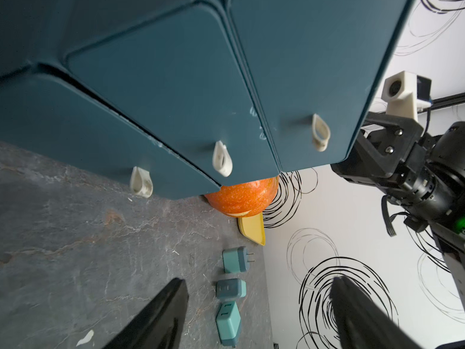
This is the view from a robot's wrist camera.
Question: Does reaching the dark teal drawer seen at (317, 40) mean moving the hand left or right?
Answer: right

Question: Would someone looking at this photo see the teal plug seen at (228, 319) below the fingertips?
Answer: yes

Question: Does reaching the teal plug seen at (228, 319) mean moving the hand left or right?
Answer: left

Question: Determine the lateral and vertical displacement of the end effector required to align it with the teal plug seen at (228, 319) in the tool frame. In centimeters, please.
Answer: 4.8 left, then 24.9 down

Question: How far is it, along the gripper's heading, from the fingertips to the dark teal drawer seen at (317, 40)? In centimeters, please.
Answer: 3.6

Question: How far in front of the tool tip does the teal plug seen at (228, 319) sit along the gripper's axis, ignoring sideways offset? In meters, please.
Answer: 0.121

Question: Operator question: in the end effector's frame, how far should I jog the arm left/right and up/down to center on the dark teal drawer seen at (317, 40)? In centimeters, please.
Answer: 2.5 right, then 9.6 up

